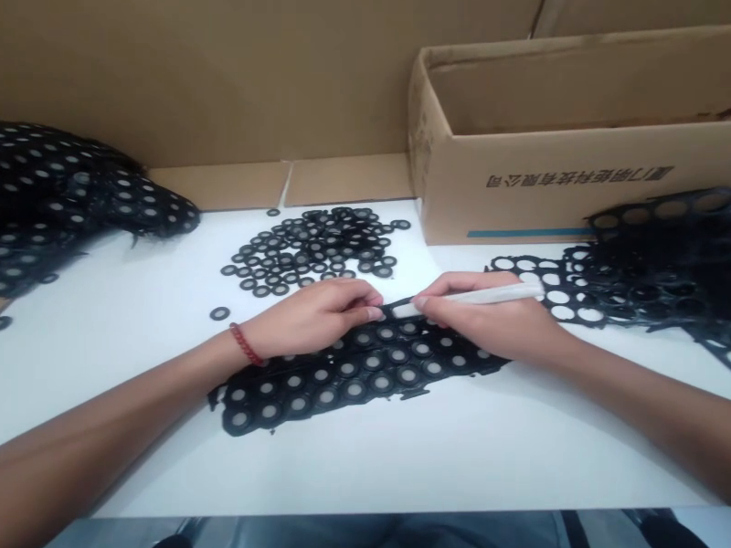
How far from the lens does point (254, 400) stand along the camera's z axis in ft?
0.74

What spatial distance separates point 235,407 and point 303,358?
0.226 feet

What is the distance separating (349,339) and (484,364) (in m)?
0.12

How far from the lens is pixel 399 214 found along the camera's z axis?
1.274ft

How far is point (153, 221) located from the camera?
1.133 ft

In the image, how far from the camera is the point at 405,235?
0.36 metres

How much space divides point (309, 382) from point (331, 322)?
0.08 m

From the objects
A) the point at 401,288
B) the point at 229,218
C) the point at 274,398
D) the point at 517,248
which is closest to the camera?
the point at 274,398

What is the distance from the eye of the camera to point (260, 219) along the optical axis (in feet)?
1.32

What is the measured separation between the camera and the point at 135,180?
0.36 metres

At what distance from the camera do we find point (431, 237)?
33.4 cm

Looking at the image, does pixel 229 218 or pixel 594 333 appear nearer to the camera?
pixel 594 333

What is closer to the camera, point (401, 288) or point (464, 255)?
point (401, 288)

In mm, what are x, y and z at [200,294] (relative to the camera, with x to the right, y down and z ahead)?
(-178, 29, 312)

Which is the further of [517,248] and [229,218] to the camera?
[229,218]

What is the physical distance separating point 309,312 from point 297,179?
386mm

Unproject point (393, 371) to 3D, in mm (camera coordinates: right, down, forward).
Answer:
(23, 107, 233)

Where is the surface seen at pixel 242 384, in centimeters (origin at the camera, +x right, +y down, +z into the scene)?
(-10.1, 12.1, 23.5)

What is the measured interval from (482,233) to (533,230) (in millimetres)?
51

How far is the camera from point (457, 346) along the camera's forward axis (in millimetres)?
245

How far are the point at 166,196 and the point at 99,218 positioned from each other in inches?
3.20

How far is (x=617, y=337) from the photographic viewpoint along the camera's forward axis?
24.3cm

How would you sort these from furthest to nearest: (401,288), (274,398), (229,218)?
(229,218) → (401,288) → (274,398)
